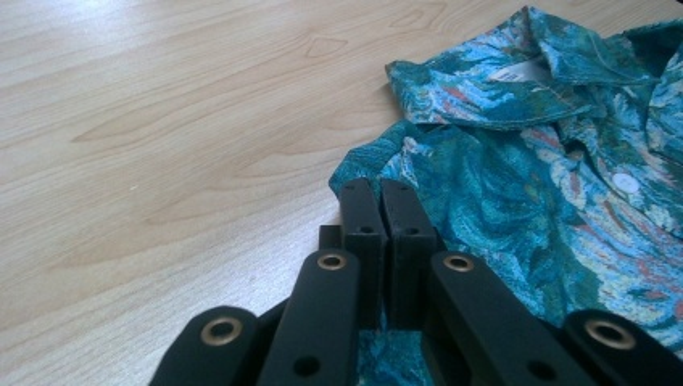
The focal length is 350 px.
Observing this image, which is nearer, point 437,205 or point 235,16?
point 437,205

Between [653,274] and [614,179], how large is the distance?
52 mm

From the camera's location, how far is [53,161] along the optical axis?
14.7 cm

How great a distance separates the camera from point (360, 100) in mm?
194

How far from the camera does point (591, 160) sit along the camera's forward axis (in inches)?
6.54

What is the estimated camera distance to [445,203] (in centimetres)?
13.9

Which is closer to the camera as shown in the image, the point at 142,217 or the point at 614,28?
the point at 142,217

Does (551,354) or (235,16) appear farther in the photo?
(235,16)

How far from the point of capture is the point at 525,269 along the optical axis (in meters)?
0.121

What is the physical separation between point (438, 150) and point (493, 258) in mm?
54

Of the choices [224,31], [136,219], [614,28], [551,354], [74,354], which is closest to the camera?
[551,354]

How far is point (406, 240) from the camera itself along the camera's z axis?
0.260ft

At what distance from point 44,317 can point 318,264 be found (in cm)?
10.9

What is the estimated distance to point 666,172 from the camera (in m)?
0.166

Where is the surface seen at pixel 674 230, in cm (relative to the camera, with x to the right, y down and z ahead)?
(13.6, 1.6, 14.2)

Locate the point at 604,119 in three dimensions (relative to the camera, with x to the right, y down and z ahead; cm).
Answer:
(13.7, -3.8, 17.9)

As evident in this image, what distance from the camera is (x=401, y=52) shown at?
223 mm

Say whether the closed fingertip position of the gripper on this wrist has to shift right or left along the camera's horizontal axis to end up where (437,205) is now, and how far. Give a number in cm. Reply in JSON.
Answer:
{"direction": "right", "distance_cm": 2.9}

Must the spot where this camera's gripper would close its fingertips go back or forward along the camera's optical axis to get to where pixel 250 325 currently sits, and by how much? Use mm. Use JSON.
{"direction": "back", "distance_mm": 55}

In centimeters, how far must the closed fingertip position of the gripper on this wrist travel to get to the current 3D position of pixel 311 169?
5.9

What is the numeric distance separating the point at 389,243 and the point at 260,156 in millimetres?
100

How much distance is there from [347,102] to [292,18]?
3.10 inches

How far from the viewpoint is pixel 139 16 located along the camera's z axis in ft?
0.669

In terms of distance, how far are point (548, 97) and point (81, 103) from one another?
226mm

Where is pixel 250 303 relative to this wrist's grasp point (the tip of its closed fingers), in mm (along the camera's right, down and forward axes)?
(-43, 34, 16)

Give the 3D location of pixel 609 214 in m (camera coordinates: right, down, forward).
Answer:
(0.115, 0.009, 0.148)

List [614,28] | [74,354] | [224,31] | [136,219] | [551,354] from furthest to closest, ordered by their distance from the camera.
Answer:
[614,28] > [224,31] > [136,219] > [74,354] > [551,354]
